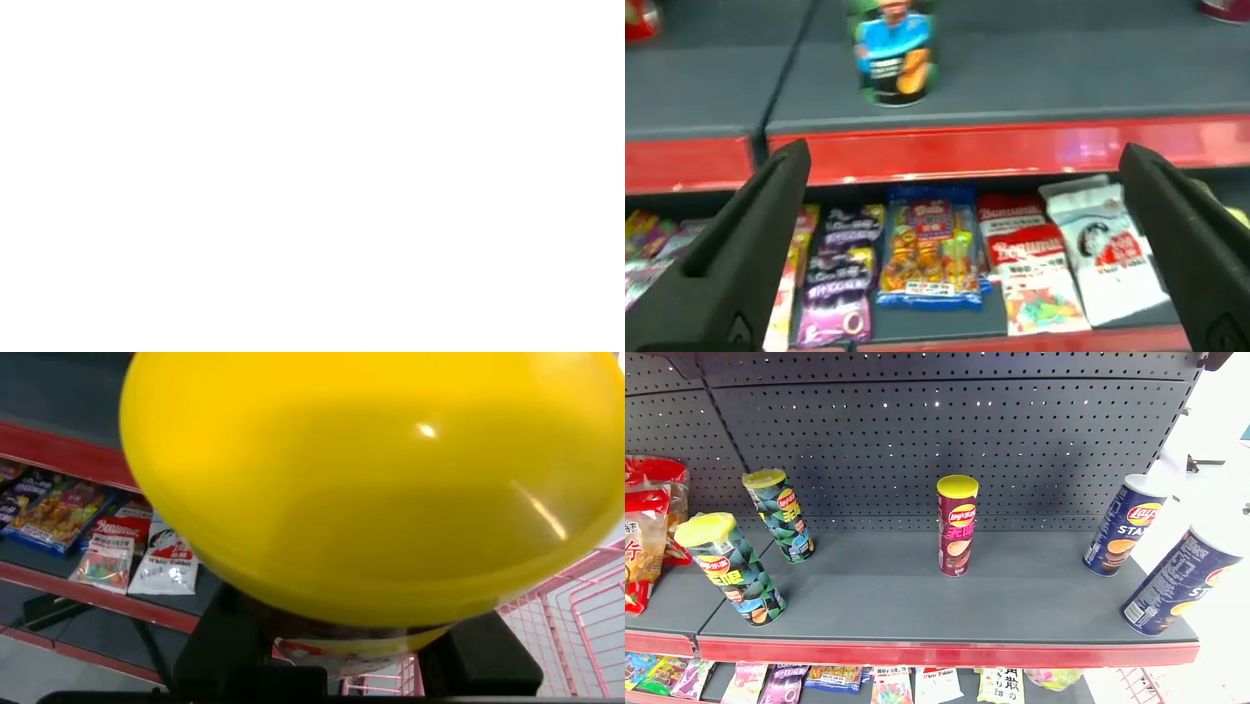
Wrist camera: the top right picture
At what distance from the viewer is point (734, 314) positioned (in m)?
0.076

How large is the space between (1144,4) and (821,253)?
0.600 m

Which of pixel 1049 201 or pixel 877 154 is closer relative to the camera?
pixel 877 154

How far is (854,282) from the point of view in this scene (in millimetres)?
653

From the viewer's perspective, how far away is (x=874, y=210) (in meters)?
0.741

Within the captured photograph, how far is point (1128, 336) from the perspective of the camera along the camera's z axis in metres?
0.621

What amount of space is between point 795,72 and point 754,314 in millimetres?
316

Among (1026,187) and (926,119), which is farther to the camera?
(1026,187)

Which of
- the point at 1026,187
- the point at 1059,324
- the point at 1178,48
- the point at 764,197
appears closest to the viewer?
the point at 764,197

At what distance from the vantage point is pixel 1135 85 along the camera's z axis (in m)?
0.334

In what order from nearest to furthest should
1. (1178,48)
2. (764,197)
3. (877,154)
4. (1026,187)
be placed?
(764,197) → (877,154) → (1178,48) → (1026,187)

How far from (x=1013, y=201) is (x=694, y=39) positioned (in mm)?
555

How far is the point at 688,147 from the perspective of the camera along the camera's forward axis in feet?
1.004

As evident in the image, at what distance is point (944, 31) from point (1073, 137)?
0.191m

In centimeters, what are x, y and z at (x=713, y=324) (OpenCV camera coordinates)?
(-3.8, 2.5, 6.8)

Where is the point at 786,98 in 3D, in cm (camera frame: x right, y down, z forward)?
(-12.6, -6.5, 33.3)

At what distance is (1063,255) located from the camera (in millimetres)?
645

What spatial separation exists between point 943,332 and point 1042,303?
0.158 m

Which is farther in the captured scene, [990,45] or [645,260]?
[645,260]

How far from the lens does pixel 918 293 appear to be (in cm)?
62.1

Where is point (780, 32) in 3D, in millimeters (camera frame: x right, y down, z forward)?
(-169, -153, 427)

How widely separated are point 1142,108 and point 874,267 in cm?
49.1

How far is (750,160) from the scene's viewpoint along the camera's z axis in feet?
1.012
